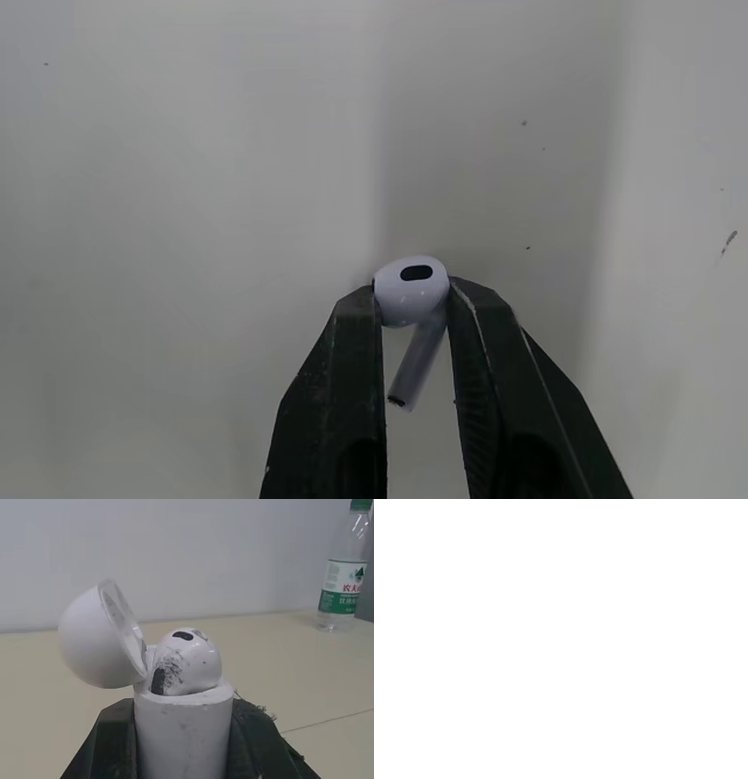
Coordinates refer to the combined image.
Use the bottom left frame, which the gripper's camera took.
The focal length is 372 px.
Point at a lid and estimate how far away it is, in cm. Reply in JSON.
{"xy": [95, 637], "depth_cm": 6.7}
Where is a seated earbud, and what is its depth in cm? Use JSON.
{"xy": [186, 661], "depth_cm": 7.3}
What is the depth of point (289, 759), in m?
0.067
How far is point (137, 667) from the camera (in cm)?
7.1
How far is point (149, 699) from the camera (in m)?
0.073
